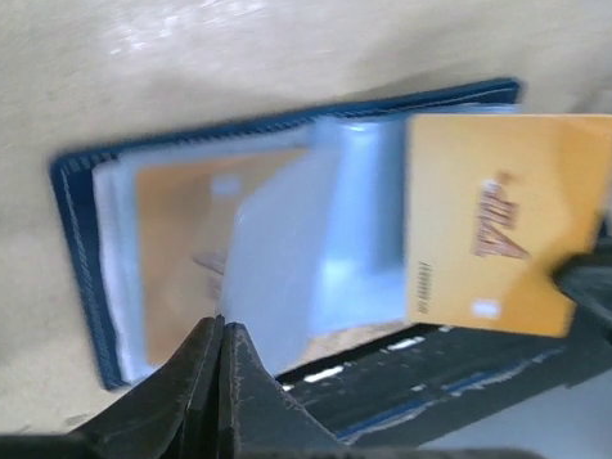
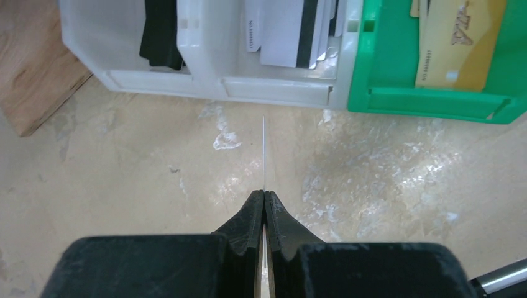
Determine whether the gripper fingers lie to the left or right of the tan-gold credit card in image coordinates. Left
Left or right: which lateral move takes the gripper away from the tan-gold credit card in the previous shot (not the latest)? Left
